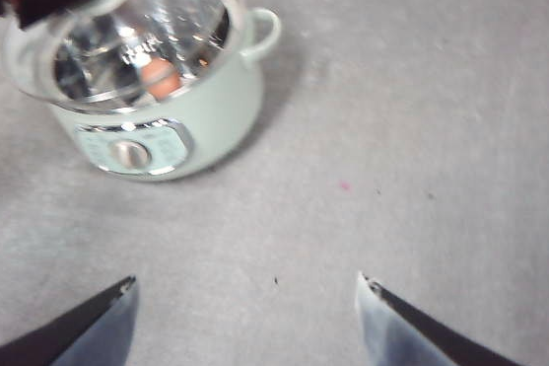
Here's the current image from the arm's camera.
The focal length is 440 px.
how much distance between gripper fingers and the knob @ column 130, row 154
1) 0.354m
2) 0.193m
1)
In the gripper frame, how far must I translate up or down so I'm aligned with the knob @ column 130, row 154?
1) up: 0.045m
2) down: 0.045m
2)
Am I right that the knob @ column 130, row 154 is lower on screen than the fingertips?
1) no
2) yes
1)
